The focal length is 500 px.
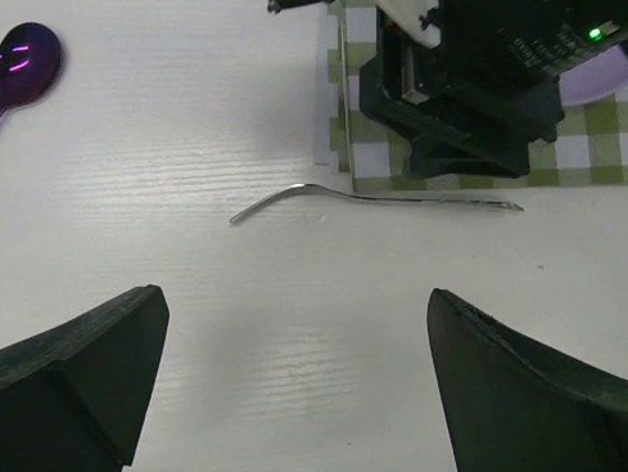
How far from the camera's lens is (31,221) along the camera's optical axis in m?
0.326

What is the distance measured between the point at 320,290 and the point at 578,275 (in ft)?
0.630

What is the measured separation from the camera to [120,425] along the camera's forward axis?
114mm

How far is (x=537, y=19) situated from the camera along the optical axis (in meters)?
0.177

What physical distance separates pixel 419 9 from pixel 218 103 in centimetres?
18.9

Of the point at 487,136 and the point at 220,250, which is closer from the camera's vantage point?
the point at 487,136

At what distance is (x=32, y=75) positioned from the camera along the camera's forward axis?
0.310 m

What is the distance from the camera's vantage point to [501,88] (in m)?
0.202

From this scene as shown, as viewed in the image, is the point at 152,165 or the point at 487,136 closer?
the point at 487,136

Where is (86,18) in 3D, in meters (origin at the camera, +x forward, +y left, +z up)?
(0.333, 0.152, 0.145)

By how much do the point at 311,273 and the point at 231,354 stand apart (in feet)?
0.253

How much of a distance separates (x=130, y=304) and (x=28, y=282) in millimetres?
247

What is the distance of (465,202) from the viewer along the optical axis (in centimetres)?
35.9

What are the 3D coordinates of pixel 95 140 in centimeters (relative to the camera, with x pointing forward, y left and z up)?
(33.2, 14.5, 6.3)

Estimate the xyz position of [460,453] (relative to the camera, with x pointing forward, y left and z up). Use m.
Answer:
(0.115, -0.034, -0.050)

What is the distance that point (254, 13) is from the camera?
0.346 m

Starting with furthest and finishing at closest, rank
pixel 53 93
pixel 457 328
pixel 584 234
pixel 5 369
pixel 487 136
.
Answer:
pixel 584 234
pixel 53 93
pixel 487 136
pixel 457 328
pixel 5 369

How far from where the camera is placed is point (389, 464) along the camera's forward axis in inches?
13.83

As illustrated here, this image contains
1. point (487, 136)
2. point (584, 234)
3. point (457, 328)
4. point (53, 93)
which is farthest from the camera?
point (584, 234)

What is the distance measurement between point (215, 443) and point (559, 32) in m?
0.307

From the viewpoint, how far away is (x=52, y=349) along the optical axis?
9.3 cm

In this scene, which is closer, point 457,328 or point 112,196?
point 457,328

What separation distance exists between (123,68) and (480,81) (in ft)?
0.798
